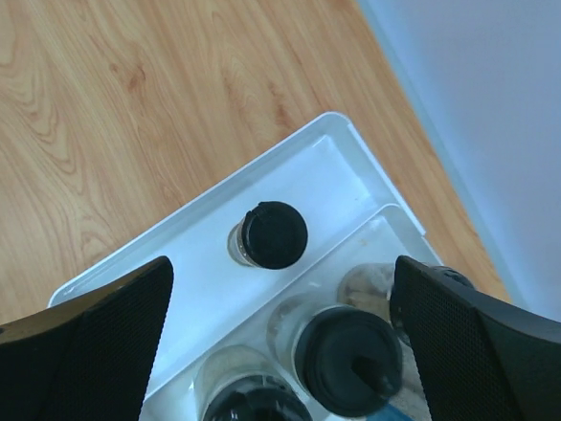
fingers to the small black-lidded jar located at [268, 239] forward along the gripper's pointing direction ... 5.1 centimetres
left/right shift for the white divided tray located at [322, 170] ... Right by 3.4 centimetres
gripper advance needed to reach the white divided tray located at [322, 170] ... 17.6 centimetres
